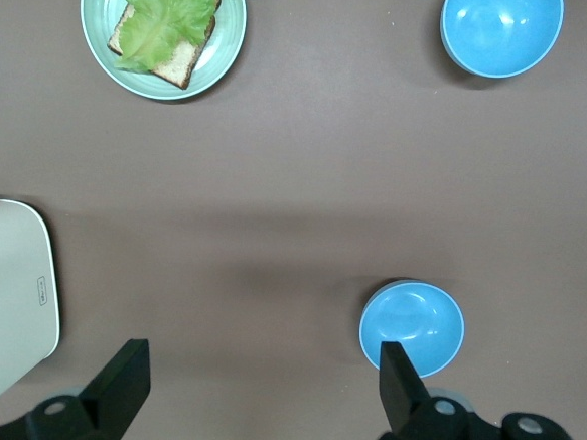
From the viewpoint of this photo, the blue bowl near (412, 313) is five hundred forty-three millimetres away.
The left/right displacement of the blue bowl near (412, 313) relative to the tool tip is one hundred seventy-nine millimetres right.
